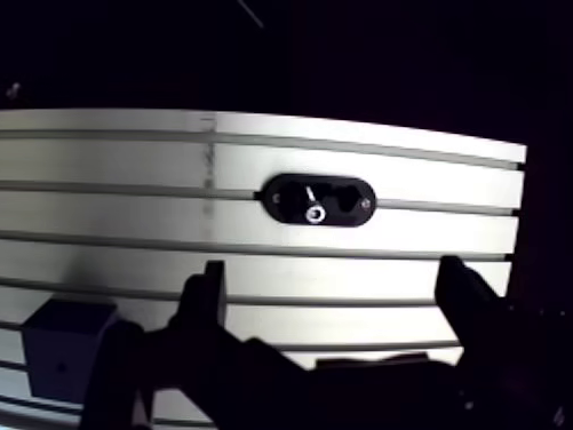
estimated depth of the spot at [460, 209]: 43.0cm
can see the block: yep
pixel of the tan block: not found
